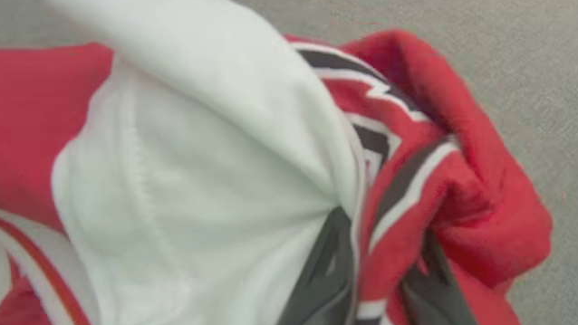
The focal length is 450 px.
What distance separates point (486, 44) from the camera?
1.038 feet

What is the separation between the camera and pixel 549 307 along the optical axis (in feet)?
0.645

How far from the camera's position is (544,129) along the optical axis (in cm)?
27.2

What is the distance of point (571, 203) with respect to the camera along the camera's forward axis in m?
0.238

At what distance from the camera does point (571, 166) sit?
257 mm

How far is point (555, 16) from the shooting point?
375mm

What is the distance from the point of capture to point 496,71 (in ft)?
0.975

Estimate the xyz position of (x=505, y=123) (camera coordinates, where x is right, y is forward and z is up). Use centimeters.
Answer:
(13.7, 26.6, 2.5)

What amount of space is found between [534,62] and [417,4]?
0.329ft

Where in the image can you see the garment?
(187, 196)

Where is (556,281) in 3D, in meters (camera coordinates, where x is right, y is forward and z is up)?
(0.137, 0.205, -0.061)

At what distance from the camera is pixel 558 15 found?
1.245 feet

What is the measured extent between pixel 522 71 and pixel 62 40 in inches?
11.31
